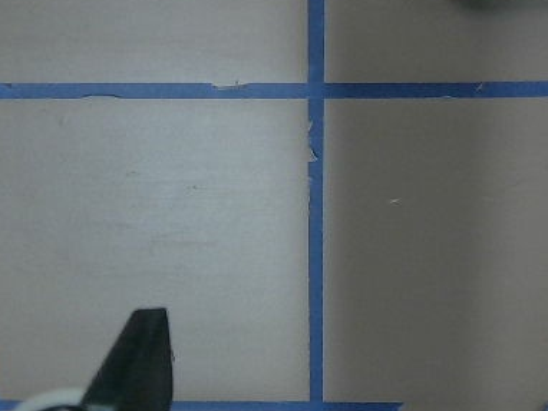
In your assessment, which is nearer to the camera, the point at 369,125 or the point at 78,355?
the point at 369,125

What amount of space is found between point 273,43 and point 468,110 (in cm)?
12.7

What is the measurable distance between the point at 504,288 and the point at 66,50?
32.1 cm

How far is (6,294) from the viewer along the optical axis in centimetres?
47.9

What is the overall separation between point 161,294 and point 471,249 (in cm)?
21.1

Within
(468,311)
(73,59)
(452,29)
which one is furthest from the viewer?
(468,311)

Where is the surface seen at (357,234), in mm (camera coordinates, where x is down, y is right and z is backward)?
(19, 55, -442)

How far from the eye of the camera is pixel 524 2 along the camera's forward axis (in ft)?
1.23

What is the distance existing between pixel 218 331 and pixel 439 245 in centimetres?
16.4

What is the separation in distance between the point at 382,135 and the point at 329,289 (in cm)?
11.5

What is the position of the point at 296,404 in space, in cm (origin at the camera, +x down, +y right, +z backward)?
(14.5, 1.7, -49.9)

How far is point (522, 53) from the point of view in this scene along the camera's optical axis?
1.271ft

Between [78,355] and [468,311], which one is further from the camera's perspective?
[78,355]

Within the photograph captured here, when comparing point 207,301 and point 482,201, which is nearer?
point 482,201

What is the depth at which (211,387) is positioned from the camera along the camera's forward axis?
1.635ft

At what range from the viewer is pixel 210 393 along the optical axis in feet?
1.64

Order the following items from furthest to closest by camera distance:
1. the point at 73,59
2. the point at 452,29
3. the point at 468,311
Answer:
the point at 468,311
the point at 73,59
the point at 452,29

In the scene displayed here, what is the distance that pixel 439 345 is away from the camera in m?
0.47

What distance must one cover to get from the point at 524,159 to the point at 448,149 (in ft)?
0.16

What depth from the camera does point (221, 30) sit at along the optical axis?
0.40 meters

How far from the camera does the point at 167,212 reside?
1.462ft

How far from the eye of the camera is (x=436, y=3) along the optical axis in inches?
14.99

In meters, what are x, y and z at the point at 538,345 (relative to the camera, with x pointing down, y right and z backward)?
(0.098, 0.185, -0.465)
